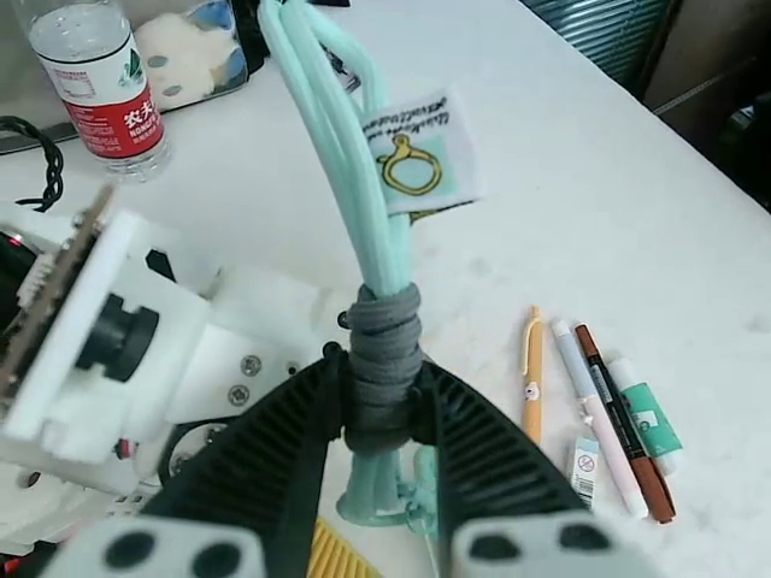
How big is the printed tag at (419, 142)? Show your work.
Actual size ≈ 2.6 cm
Opposite edges: (407, 103), (440, 209)
Apparent size = √((440 − 407)² + (209 − 103)²) = 111 px
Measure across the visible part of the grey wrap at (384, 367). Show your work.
Actual size ≈ 1.6 cm
Opposite edges: (351, 367), (419, 368)
Apparent size = √((419 − 351)² + (368 − 367)²) = 68 px
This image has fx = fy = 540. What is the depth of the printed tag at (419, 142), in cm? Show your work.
Depth = focal length × actual size / apparent size = 540 × 2.6 / 111 = 12.6 cm
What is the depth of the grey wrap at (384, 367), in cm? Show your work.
Depth = focal length × actual size / apparent size = 540 × 1.6 / 68 = 12.7 cm
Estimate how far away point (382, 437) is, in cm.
12.9
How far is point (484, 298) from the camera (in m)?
0.424
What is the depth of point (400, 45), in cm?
56.0
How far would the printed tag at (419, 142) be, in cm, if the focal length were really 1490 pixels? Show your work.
Depth = focal length × actual size / apparent size = 1490 × 2.6 / 111 = 34.9 cm
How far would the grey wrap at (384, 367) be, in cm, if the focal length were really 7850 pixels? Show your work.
Depth = focal length × actual size / apparent size = 7850 × 1.6 / 68 = 184.7 cm
